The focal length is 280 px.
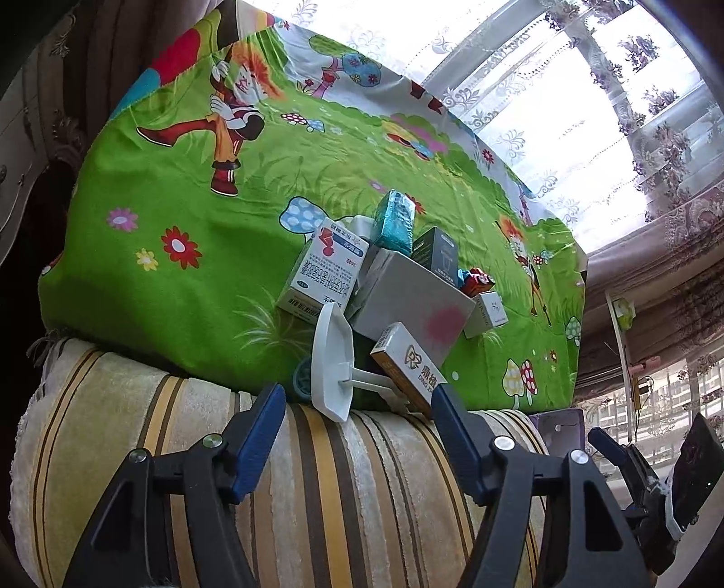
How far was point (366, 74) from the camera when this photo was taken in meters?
0.413

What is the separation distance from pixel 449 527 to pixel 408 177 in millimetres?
418

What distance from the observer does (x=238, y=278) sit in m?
0.193

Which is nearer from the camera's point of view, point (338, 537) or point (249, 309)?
point (338, 537)

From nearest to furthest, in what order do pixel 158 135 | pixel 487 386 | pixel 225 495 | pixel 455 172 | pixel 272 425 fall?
1. pixel 225 495
2. pixel 272 425
3. pixel 158 135
4. pixel 487 386
5. pixel 455 172

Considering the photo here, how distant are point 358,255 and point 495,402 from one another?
247mm

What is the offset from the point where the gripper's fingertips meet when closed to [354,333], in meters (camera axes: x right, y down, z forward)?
(-0.001, -0.019, 0.084)

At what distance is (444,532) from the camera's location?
0.120m

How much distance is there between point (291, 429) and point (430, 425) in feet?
0.373

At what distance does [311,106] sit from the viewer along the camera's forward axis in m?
0.335

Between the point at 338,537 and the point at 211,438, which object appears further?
the point at 338,537

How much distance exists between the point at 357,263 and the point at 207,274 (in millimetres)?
110

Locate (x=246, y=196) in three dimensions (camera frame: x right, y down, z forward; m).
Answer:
(-0.099, -0.103, 0.220)

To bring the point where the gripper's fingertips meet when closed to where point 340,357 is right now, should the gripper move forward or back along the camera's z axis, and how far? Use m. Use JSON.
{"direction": "forward", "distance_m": 0.049}

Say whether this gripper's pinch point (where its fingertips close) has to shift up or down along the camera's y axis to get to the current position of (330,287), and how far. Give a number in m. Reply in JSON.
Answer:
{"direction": "up", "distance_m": 0.051}

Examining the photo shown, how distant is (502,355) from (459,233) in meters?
0.190

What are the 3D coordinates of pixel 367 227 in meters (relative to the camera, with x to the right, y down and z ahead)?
(0.010, -0.077, 0.246)

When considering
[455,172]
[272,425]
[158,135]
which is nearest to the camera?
[272,425]

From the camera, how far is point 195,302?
0.545 feet

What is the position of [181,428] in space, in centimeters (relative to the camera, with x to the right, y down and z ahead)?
(-8.6, 5.7, 10.9)

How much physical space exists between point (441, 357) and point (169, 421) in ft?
0.674

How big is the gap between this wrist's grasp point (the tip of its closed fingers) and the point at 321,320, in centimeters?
4.4

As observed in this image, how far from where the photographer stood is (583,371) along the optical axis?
4.339ft

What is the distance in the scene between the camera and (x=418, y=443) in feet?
0.567

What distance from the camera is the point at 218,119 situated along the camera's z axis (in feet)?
0.719

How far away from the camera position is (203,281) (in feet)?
0.576

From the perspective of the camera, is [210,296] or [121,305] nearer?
[121,305]
